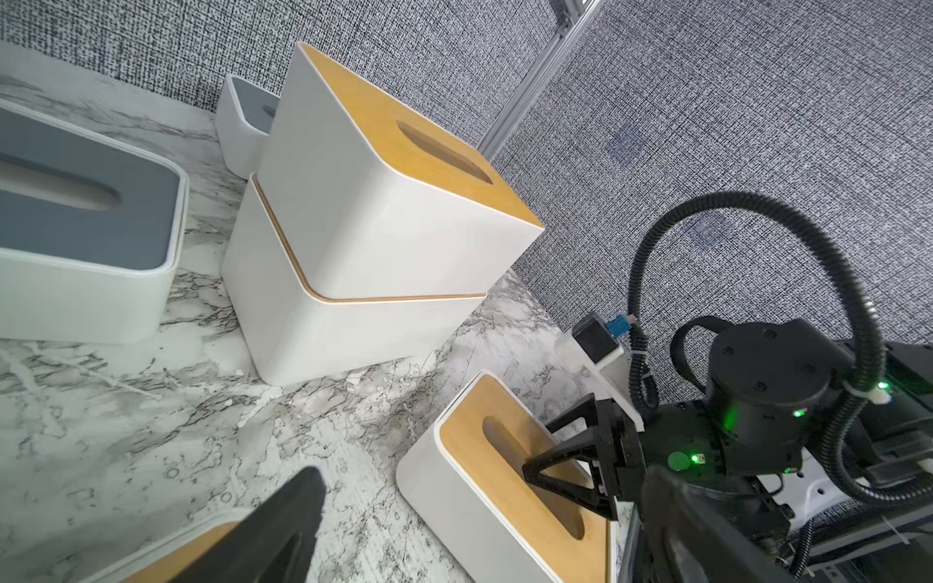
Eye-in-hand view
Query: fingers -> the bamboo-lidded white tissue box at (403, 219): lateral, vertical, depth?
Result: 4.3 cm left / 3.9 cm up / 12.9 cm forward.
